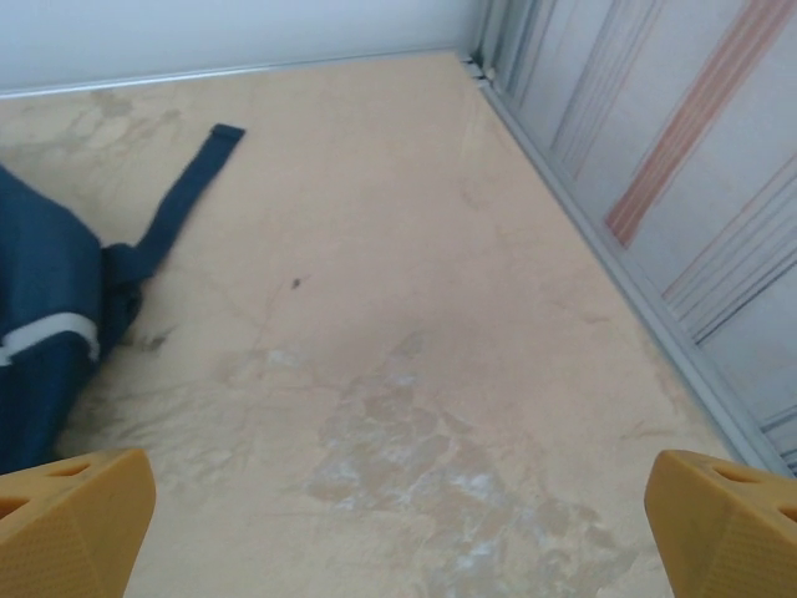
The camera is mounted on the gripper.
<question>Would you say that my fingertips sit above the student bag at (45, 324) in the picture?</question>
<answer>no</answer>
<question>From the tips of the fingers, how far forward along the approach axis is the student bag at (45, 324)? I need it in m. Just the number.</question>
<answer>0.127</answer>
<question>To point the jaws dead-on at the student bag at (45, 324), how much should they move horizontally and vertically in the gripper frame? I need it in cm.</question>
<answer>left: 16.7, then down: 4.2</answer>
